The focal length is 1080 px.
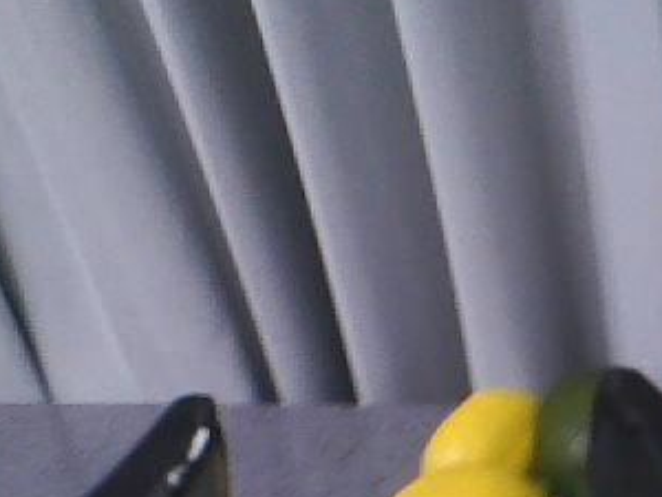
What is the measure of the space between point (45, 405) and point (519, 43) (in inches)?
18.91

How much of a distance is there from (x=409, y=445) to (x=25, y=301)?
34.8 cm

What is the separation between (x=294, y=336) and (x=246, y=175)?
0.397 ft

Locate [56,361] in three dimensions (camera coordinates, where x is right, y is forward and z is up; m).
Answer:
(-0.210, 0.861, -0.085)

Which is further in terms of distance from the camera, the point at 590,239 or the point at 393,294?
the point at 393,294

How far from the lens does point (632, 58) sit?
0.548 meters

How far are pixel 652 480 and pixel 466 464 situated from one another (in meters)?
0.444

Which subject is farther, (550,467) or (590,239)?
(590,239)

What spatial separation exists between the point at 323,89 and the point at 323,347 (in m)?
0.197

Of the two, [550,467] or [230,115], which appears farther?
[230,115]

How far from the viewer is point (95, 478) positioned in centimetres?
74.2

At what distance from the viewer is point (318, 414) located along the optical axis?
0.733 metres

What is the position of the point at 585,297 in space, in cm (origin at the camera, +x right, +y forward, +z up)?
(15.6, 66.1, -3.0)

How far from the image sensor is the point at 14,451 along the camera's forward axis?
811 millimetres

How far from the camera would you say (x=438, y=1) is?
1.922 feet

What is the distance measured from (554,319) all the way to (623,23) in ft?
0.670

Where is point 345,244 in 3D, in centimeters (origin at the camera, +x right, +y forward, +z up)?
(0.9, 70.4, 0.3)

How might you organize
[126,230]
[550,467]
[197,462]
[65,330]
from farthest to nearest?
1. [65,330]
2. [126,230]
3. [550,467]
4. [197,462]

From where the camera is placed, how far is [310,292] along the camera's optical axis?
2.472 ft

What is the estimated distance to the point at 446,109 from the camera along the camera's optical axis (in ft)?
2.003

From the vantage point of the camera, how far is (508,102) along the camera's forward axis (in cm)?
61.9

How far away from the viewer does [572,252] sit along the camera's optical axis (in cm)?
65.5

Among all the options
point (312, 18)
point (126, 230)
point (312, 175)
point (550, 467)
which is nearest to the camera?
point (550, 467)
